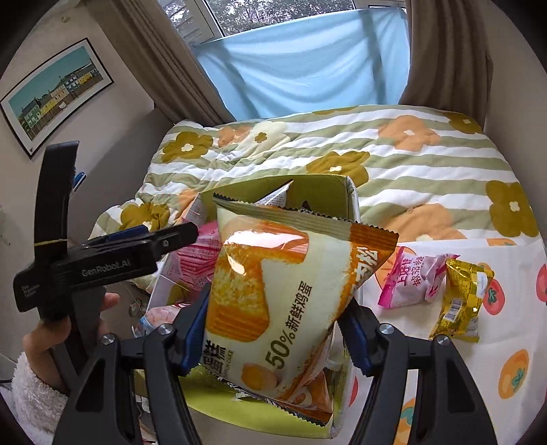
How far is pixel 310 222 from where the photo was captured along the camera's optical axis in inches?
3.82

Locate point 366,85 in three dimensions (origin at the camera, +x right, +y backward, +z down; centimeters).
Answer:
(55.0, -91.9, -87.7)

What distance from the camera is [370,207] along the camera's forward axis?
0.527m

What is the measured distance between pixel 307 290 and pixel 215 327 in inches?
1.73

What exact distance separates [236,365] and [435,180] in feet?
2.371

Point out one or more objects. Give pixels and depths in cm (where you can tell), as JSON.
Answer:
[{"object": "gold packet", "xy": [462, 301]}, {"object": "box", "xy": [349, 195], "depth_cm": 24.2}, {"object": "pink packet", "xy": [413, 277], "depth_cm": 21.7}]

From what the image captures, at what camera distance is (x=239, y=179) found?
0.843 m

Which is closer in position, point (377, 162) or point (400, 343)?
point (400, 343)

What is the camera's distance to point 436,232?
428 millimetres

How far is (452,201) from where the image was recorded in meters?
0.448

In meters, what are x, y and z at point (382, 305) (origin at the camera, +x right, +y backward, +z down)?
(0.141, -0.235, 0.094)

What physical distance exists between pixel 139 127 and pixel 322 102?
3.796 ft

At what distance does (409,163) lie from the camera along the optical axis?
1.898ft

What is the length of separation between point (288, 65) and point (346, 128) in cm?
60.6

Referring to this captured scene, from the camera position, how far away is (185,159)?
0.940m

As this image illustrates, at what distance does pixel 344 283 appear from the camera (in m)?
0.083

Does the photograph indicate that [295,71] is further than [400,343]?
Yes

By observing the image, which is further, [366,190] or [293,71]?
[293,71]
